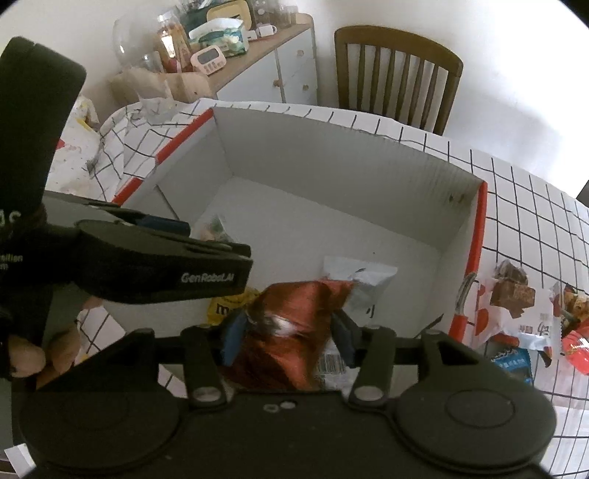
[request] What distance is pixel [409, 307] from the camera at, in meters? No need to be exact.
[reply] About 0.23 m
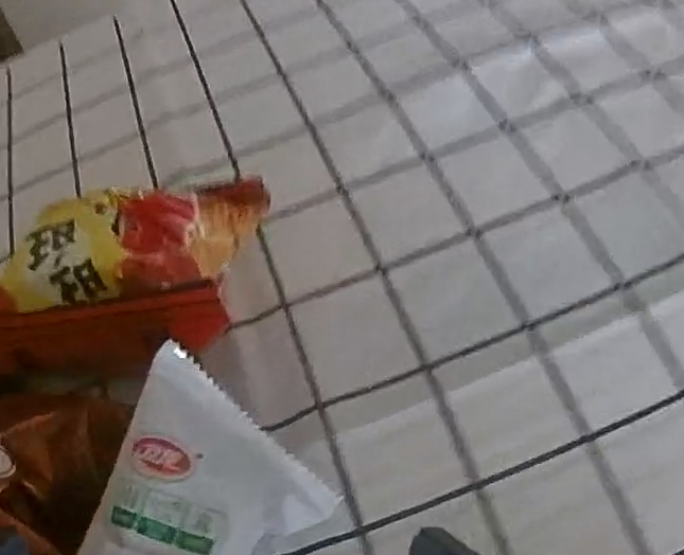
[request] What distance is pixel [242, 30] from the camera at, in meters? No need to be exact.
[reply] About 0.41 m
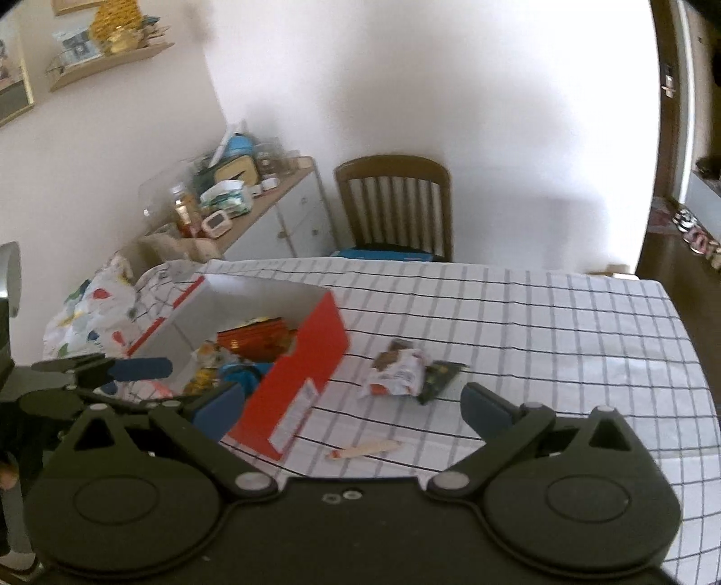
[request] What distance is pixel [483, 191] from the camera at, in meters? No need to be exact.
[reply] About 1.05 m
